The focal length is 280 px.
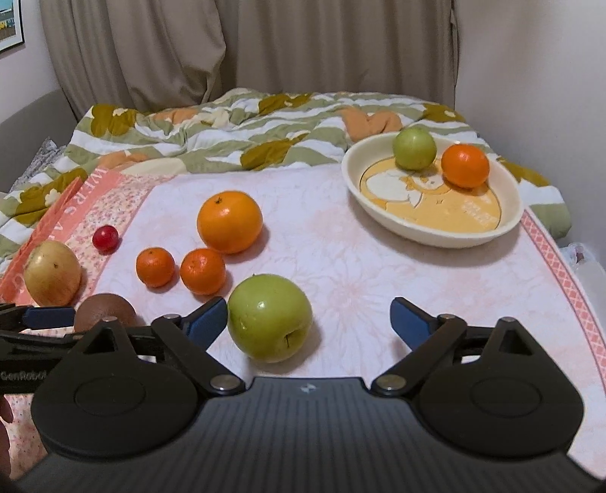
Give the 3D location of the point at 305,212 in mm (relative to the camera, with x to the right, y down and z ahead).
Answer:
(-1, -21, 285)

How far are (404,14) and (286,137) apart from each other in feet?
3.087

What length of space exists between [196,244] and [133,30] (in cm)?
138.7

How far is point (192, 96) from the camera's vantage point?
123.8cm

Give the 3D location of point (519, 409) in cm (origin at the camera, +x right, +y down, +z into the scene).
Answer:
(4.4, 3.6, 3.7)

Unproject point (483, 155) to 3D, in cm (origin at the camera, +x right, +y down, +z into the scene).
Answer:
(20.0, -8.8, 26.7)

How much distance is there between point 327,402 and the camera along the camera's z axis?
0.168ft

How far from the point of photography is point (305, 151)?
0.666 metres

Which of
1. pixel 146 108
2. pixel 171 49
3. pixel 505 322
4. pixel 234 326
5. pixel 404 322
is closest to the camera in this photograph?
pixel 505 322

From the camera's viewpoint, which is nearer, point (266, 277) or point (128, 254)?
point (266, 277)

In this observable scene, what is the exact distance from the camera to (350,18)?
3.387 ft

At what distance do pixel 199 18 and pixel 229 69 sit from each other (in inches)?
12.62

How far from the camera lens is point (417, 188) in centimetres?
29.5

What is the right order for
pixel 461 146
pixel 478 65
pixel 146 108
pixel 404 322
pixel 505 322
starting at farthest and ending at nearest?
pixel 146 108 → pixel 478 65 → pixel 461 146 → pixel 404 322 → pixel 505 322

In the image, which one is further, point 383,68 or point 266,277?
point 383,68

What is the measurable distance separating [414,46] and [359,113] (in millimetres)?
698

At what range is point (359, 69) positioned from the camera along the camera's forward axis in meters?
1.229

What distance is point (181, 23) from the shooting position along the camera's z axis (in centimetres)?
92.3

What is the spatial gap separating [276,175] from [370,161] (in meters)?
0.116

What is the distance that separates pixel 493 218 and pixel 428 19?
1.318 m

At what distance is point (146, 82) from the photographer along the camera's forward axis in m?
1.098

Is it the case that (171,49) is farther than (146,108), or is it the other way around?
(146,108)

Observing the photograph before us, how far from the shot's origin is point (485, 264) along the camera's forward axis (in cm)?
21.7
